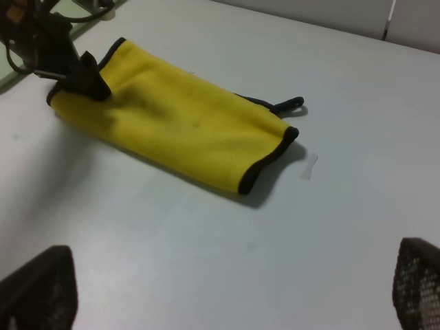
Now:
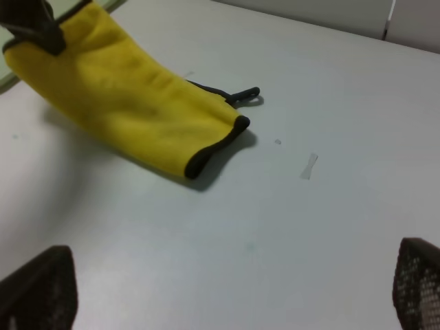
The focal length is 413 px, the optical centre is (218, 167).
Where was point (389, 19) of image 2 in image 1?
[389, 19]
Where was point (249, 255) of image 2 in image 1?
[249, 255]
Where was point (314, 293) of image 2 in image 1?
[314, 293]
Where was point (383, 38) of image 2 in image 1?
[384, 38]
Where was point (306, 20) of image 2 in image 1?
[307, 20]
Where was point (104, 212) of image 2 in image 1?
[104, 212]
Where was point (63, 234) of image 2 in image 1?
[63, 233]
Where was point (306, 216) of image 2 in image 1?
[306, 216]
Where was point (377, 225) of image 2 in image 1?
[377, 225]
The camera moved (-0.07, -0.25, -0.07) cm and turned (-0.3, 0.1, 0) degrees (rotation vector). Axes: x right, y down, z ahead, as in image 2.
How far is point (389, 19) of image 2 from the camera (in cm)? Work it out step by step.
Match in image 1: (389, 19)
Lens distortion: small
Corrected for the turn = (389, 19) rotated by (0.3, -0.1, 0) degrees = (388, 17)
Shift in y = 17 - 19 = -2 px, too small to triangulate
Estimated depth: about 61.0 cm
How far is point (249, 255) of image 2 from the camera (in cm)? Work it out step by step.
Match in image 1: (249, 255)
Lens distortion: small
Corrected for the turn = (249, 255) rotated by (0.3, -0.1, 0) degrees = (248, 253)
Shift in y = 253 - 255 = -2 px, too small to triangulate
Estimated depth: about 40.8 cm
